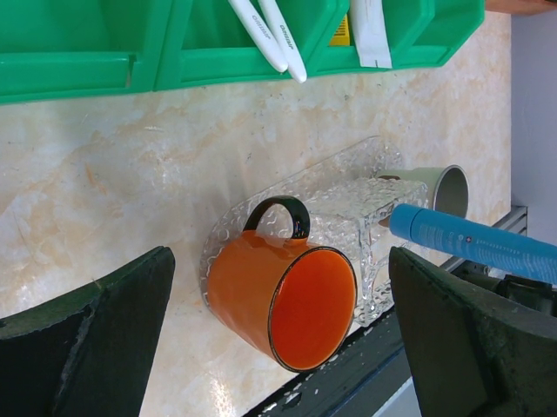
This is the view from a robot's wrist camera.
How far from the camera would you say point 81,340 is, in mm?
81 mm.
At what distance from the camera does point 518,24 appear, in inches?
27 in.
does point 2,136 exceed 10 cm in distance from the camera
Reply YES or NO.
YES.
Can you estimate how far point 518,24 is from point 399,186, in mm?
556 mm.
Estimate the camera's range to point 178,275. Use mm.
289 mm.
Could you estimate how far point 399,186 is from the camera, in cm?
35 cm.
